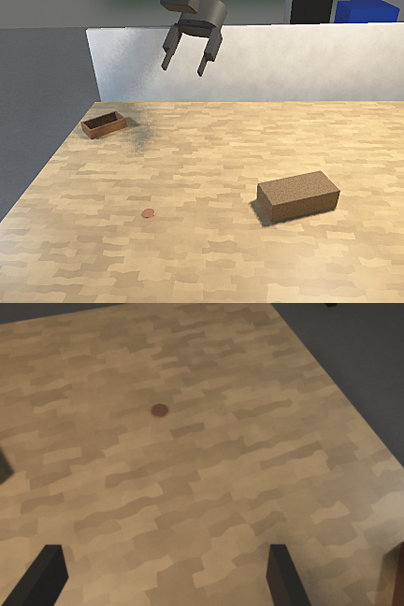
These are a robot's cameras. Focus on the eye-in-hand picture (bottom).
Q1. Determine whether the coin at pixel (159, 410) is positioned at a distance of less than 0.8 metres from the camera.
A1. Yes.

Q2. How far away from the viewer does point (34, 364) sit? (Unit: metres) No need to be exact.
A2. Somewhere near 0.38 metres.

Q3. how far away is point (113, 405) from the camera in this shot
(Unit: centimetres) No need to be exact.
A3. The camera is 35 centimetres from point (113, 405).

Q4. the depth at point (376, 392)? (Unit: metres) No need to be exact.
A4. It's roughly 1.36 metres from the lens.

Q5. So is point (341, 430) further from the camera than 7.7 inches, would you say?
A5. Yes.

